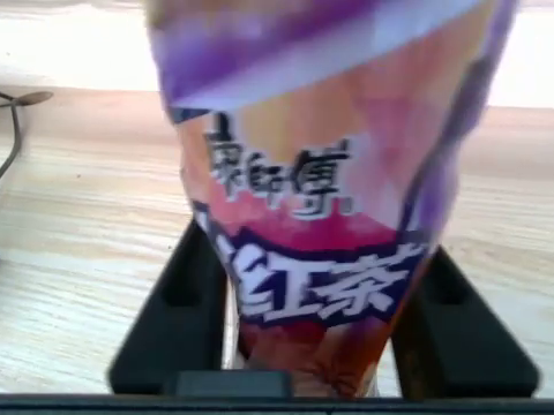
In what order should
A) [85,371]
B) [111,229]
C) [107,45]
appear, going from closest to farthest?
1. [85,371]
2. [111,229]
3. [107,45]

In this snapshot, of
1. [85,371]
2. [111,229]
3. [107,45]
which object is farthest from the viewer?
[107,45]

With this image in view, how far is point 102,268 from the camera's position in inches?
10.55

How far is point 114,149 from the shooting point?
0.40 m

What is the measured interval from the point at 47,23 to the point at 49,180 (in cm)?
18.3

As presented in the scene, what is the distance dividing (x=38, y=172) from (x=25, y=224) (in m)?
0.08

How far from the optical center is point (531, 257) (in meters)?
0.26

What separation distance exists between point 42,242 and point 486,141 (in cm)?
40.0

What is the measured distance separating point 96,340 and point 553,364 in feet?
0.84

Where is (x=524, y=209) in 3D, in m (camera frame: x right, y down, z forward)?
(0.191, 0.001, 0.290)

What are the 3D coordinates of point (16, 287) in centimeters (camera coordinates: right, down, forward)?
(-18.0, 5.5, 25.8)

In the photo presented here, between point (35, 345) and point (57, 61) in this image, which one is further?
point (57, 61)

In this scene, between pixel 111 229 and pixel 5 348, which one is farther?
pixel 111 229

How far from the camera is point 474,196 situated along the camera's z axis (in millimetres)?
305

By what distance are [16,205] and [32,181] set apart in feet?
0.12

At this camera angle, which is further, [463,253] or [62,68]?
[62,68]

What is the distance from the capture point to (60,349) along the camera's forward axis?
0.720ft

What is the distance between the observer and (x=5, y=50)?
0.44m

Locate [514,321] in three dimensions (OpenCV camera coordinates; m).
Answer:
(0.138, 0.066, 0.219)

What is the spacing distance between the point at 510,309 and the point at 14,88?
578 mm

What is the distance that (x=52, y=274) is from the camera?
0.871ft

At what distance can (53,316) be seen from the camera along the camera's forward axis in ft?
0.78

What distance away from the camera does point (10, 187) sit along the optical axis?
0.35 meters
